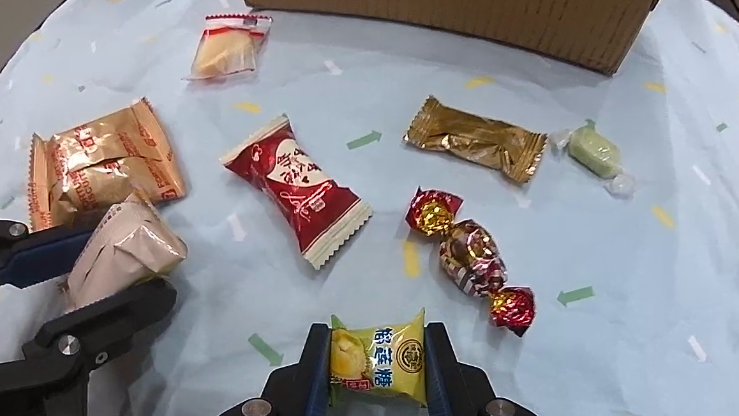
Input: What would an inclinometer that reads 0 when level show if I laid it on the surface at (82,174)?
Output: 34 degrees
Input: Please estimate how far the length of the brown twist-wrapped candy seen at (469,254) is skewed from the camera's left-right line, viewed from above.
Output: 57 degrees
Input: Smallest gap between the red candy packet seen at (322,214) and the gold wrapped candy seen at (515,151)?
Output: 3.5 cm
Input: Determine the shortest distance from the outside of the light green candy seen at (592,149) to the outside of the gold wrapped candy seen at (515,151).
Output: 1.4 cm
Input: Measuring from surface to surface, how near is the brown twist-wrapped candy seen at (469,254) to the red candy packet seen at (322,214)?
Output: 1.6 cm
